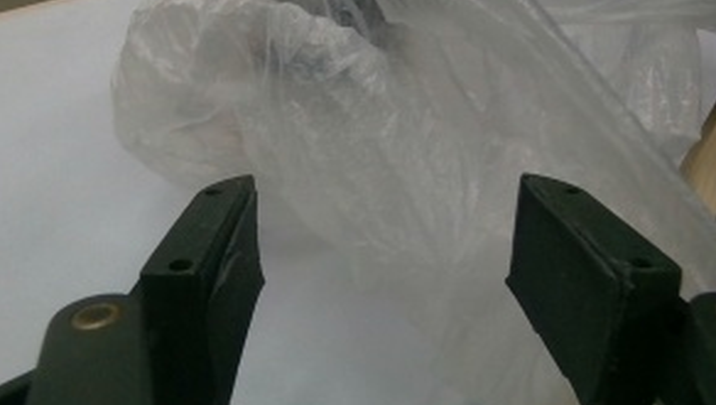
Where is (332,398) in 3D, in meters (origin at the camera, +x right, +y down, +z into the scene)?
(-0.010, 0.073, 0.201)

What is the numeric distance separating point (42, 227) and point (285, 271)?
124 mm

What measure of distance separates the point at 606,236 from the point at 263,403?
154 millimetres

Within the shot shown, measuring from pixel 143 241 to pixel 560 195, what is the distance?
0.215 m

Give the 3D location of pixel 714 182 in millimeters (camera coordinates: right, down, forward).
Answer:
(214, -12, 327)

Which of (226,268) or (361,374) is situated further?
(361,374)

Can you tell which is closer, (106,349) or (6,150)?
(106,349)

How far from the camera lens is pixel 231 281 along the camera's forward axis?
3.24 inches

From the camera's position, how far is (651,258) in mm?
73

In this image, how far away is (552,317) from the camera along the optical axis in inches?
3.48

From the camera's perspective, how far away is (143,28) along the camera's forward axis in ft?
0.611

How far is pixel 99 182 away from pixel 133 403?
262mm

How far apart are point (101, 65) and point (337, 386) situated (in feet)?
1.010

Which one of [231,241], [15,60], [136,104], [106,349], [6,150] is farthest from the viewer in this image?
[15,60]

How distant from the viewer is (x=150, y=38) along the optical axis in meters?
0.186

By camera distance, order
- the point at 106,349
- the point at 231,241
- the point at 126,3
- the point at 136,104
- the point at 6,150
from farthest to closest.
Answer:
the point at 126,3, the point at 6,150, the point at 136,104, the point at 231,241, the point at 106,349

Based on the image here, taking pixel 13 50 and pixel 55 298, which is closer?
pixel 55 298

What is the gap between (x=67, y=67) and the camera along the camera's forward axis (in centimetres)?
37.8

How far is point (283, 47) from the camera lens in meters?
0.168

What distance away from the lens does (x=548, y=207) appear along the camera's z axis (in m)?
0.089

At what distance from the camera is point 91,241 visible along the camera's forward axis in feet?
0.826

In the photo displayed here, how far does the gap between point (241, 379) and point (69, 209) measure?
13.7 cm

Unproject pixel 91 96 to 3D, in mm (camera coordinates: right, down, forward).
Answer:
(-180, -71, 350)
